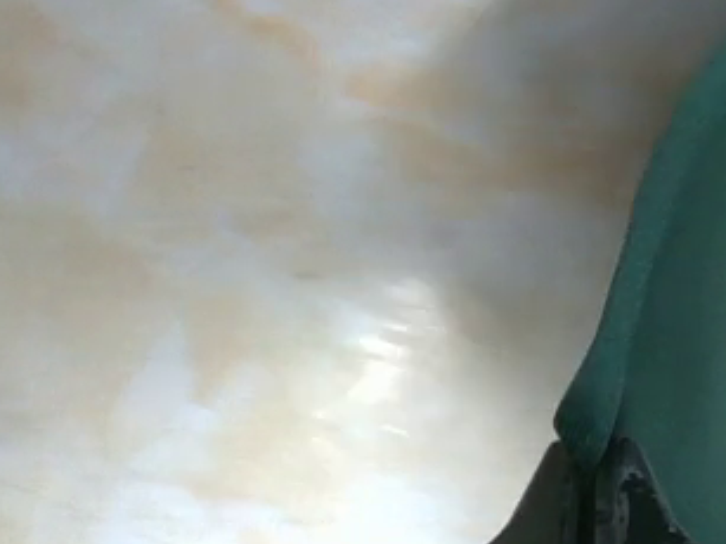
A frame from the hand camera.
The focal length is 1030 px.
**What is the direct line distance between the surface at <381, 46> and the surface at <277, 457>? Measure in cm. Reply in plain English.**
Measured point to point, the surface at <381, 46> and the surface at <277, 457> are 7.2 cm apart.

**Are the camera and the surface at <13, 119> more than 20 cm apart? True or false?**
false

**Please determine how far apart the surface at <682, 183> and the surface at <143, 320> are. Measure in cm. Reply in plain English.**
Going straight from the surface at <682, 183> to the surface at <143, 320> covers 9.2 cm.

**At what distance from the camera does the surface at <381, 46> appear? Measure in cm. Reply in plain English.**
From the viewpoint of this photo, the surface at <381, 46> is 15.3 cm away.

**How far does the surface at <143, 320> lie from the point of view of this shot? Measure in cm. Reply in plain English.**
The camera sees the surface at <143, 320> at a depth of 16.5 cm.

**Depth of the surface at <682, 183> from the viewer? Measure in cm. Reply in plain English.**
The distance between the camera and the surface at <682, 183> comes out to 17.6 cm.

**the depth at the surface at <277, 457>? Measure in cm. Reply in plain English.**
The depth of the surface at <277, 457> is 18.0 cm.

